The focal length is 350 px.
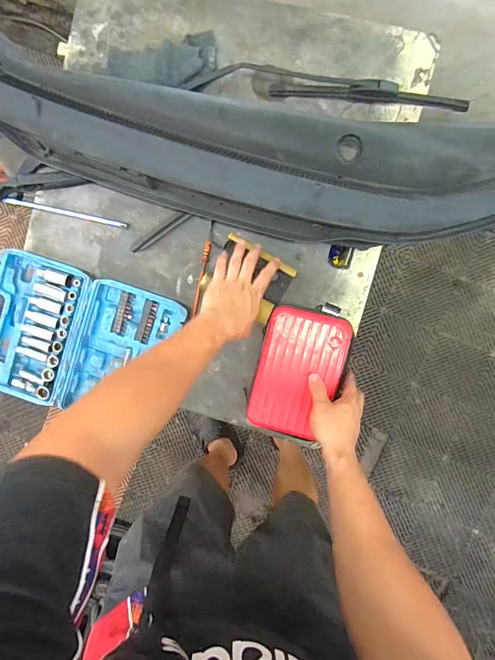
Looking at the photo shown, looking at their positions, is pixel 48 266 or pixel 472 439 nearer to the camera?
pixel 48 266

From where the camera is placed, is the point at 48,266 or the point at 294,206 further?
the point at 48,266

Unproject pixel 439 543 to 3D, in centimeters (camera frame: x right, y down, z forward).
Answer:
(69.7, 77.6, 126.9)

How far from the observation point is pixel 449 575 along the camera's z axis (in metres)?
1.269

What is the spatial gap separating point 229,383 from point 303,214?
33.8cm

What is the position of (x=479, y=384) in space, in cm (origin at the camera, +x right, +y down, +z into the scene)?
(82.5, 19.3, 124.3)

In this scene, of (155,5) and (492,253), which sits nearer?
(155,5)

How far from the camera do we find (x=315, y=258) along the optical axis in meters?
0.659

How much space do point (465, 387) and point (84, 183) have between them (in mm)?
1324

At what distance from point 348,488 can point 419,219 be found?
0.453 m

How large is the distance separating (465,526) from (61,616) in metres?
1.485

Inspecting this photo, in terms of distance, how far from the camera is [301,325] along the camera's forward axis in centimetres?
58.9

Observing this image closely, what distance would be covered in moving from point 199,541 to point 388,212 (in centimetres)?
64.7

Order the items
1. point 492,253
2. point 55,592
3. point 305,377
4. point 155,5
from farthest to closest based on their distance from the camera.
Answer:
point 492,253 → point 155,5 → point 305,377 → point 55,592

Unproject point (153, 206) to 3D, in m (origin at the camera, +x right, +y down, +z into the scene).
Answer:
(-0.187, -0.244, 0.691)

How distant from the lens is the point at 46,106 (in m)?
0.588

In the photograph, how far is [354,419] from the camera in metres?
0.528

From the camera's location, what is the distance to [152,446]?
4.494 ft

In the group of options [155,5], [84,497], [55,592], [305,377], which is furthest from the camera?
[155,5]

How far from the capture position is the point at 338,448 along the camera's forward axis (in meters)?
0.497

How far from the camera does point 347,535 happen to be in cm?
42.8

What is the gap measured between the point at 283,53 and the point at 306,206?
0.994ft

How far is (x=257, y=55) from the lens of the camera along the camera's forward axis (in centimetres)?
64.8
